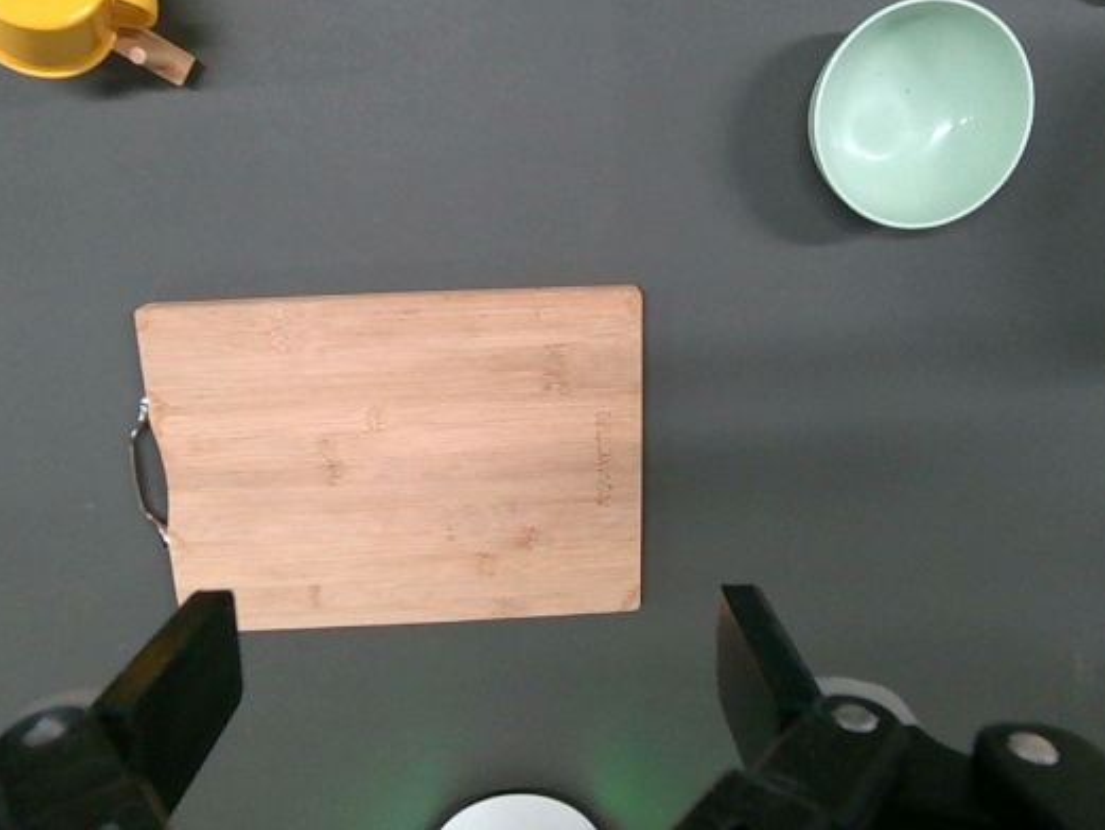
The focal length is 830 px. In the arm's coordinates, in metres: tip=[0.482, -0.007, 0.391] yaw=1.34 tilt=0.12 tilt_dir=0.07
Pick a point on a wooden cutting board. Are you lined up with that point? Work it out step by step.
Wooden cutting board: at (401, 457)
Where the gripper would land: (494, 304)
Offset right in the image ≈ -0.067 m
Offset up in the image ≈ -0.105 m
Image right, in the arm's axes = (cos(yaw), sin(yaw)) = (cos(1.34), sin(1.34)) = (0.229, 0.973)
Image up, in the arm's axes = (-sin(yaw), cos(yaw)) = (-0.973, 0.229)
Move = offset right · image right + offset up · image up = -0.067 · (0.229, 0.973) + (-0.105) · (-0.973, 0.229) = (0.087, -0.089) m
Goal = tip + move = (0.482, -0.007) + (0.087, -0.089) = (0.569, -0.096) m
Length of the move = √(0.087² + (-0.089)²) = 0.124 m
Lined up (within 0.02 m)? 0.124 ≥ 0.02, so no
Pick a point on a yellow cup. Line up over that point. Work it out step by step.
Yellow cup: at (43, 3)
Where the gripper would land: (494, 304)
Offset right in the image ≈ -0.218 m
Offset up in the image ≈ 0.175 m
Image right, in the arm's axes = (cos(yaw), sin(yaw)) = (cos(1.34), sin(1.34)) = (0.229, 0.973)
Image up, in the arm's axes = (-sin(yaw), cos(yaw)) = (-0.973, 0.229)
Move = offset right · image right + offset up · image up = -0.218 · (0.229, 0.973) + 0.175 · (-0.973, 0.229) = (-0.220, -0.172) m
Goal = tip + move = (0.482, -0.007) + (-0.220, -0.172) = (0.262, -0.179) m
Length of the move = √((-0.220)² + (-0.172)²) = 0.279 m
Lined up before the move (within 0.02 m)? 0.279 ≥ 0.02, so no
